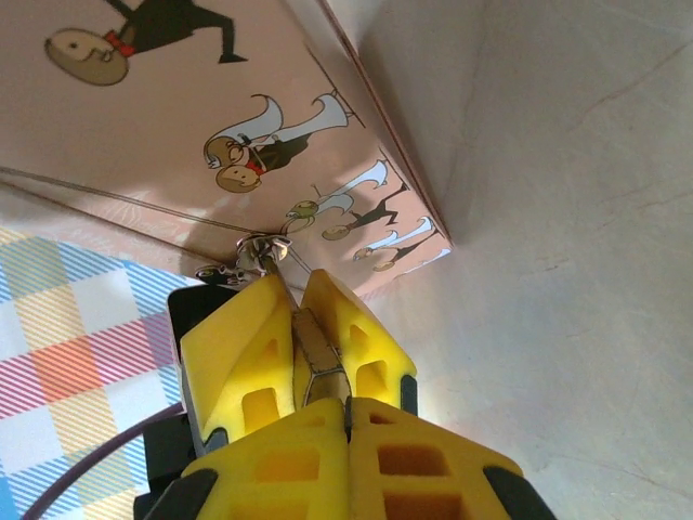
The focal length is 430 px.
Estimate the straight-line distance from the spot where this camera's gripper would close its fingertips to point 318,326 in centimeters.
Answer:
2.6

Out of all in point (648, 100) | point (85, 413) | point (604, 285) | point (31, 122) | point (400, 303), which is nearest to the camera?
point (31, 122)

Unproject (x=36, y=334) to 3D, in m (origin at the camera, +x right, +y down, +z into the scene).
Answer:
(-0.488, 0.116, 0.673)

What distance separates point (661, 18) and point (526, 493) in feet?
0.356

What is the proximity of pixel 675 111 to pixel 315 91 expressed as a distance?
0.087 metres

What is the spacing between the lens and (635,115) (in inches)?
4.38

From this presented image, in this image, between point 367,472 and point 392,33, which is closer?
point 367,472

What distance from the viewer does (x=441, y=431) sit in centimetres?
7.4

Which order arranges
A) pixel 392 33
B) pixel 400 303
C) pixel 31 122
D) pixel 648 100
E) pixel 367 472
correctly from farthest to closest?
pixel 400 303, pixel 392 33, pixel 648 100, pixel 31 122, pixel 367 472

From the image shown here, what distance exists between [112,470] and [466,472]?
0.799 m

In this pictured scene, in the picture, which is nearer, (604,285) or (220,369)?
(220,369)

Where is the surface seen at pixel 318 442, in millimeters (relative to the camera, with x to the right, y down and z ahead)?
(-4, 30, 71)

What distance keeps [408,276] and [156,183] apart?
0.860 ft

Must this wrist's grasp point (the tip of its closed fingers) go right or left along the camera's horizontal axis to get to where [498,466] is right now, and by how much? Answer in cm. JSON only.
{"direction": "right", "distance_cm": 2.2}

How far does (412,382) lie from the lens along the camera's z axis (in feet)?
0.401

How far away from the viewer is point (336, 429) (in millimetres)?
75

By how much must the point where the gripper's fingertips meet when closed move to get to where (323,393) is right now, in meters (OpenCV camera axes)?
(-0.006, -0.004, 0.006)

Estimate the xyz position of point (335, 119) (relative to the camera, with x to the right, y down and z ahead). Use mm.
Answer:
(-2, -38, 115)

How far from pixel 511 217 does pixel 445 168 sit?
0.190 feet

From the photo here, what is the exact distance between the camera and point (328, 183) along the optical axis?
141 millimetres

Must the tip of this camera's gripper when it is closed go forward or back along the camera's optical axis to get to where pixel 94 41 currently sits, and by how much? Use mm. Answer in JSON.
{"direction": "back", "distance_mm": 17}

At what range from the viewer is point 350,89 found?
110mm

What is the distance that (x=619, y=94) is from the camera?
0.114m

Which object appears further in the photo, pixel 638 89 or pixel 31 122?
pixel 638 89

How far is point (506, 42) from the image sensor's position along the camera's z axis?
151mm

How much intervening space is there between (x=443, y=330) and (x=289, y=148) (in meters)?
0.225

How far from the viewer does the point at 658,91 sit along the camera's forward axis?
10.3cm
